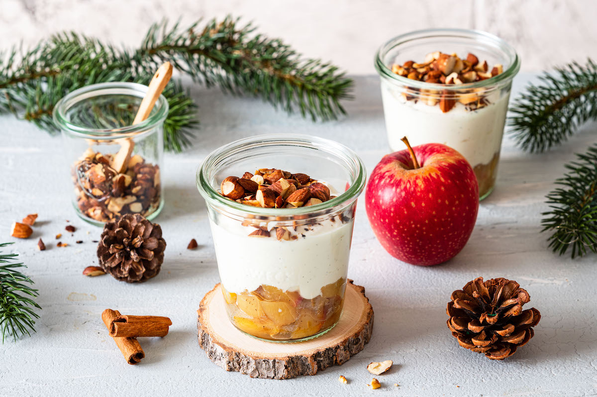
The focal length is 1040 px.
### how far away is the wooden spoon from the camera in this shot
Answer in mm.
674

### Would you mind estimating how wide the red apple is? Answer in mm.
67

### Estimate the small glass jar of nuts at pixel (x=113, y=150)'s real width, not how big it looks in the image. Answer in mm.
64

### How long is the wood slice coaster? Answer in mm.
93

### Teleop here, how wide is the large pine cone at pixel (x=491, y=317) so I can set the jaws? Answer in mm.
48

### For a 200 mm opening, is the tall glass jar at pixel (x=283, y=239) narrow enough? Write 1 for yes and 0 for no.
1

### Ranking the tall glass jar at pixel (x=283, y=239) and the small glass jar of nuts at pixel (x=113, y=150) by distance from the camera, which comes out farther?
small glass jar of nuts

